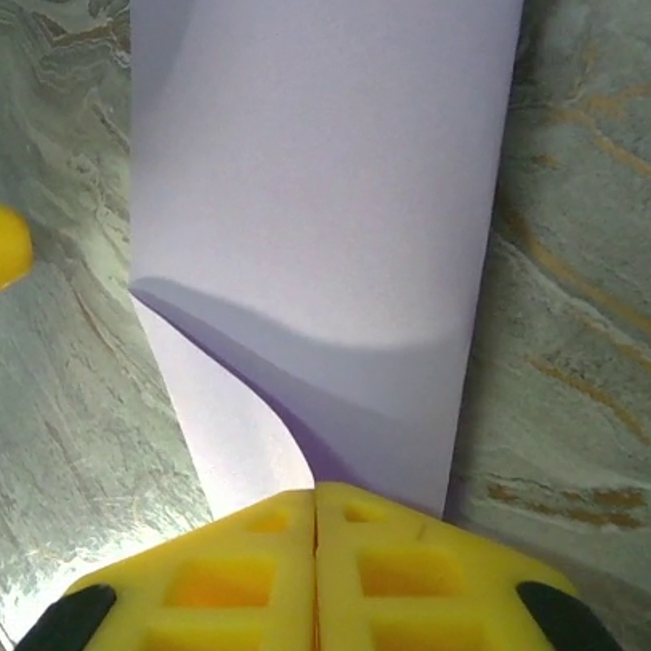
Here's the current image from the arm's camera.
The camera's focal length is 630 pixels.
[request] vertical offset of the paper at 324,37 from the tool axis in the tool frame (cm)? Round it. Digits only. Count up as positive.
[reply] 6
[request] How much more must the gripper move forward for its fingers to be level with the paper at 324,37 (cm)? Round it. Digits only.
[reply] 4
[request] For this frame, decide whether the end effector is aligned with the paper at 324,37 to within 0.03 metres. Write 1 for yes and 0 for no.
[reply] 0
